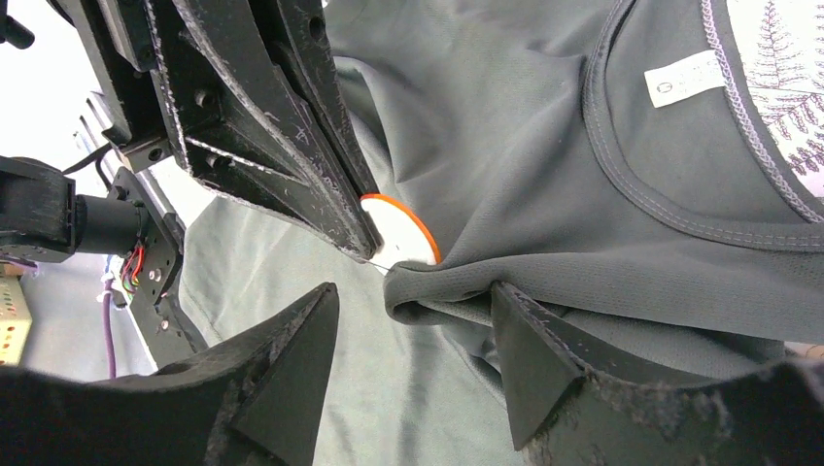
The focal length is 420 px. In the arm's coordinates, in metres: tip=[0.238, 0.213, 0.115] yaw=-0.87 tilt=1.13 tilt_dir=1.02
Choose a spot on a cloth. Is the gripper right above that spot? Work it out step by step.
Cloth: pixel (607, 201)
Going straight down, the gripper lands at: (413, 289)
Gap right in the image ≈ 0.052 m
Gap up in the image ≈ 0.044 m
Image right, in the arm's axes = (cos(yaw), sin(yaw)) = (cos(-0.87), sin(-0.87)) = (0.645, -0.764)
Image up, in the arm's axes = (-sin(yaw), cos(yaw)) = (0.764, 0.645)
Move = gap right · image right + gap up · image up = 0.052 · (0.645, -0.764) + 0.044 · (0.764, 0.645) = (0.067, -0.011) m
Target = tip + move = (0.238, 0.213) + (0.067, -0.011) = (0.305, 0.202) m
Length of the move = √(0.067² + (-0.011)²) = 0.068 m
Lined up (within 0.02 m)? 0.068 ≥ 0.02, so no
